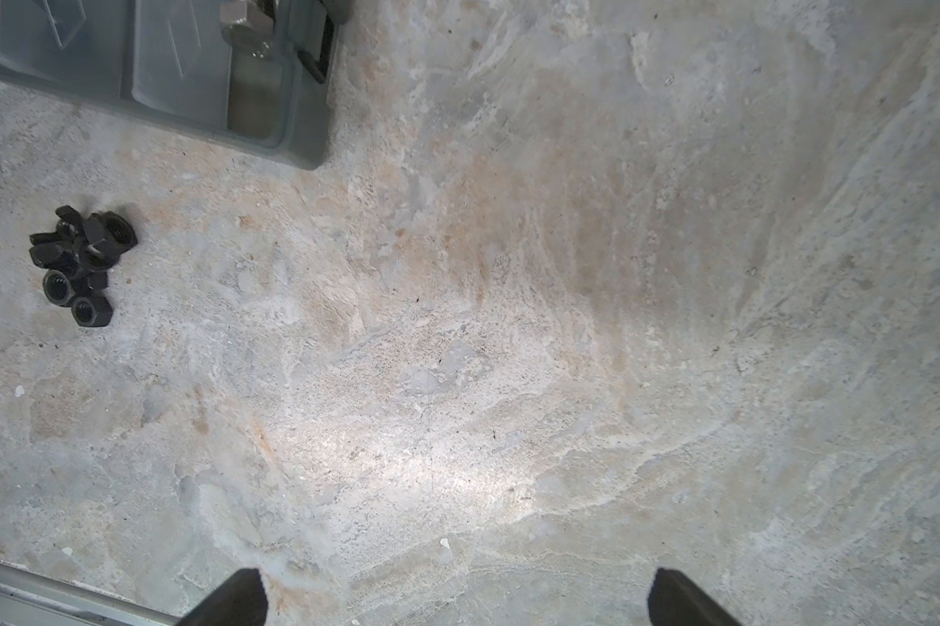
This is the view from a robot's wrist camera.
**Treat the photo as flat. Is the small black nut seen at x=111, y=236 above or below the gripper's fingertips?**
above

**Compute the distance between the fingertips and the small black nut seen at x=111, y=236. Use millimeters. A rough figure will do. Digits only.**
272

